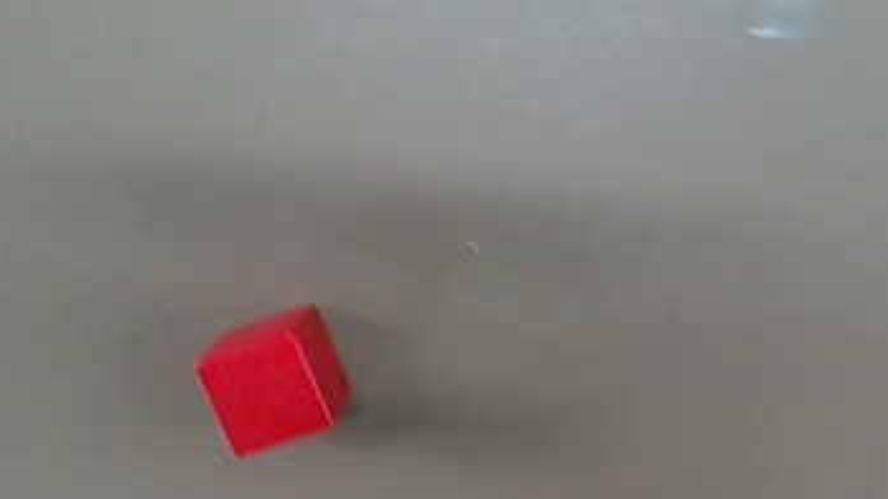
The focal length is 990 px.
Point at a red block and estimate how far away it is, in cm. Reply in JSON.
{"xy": [270, 378], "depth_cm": 43.3}
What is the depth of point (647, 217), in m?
0.46
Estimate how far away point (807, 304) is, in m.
0.47
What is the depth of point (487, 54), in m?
0.44
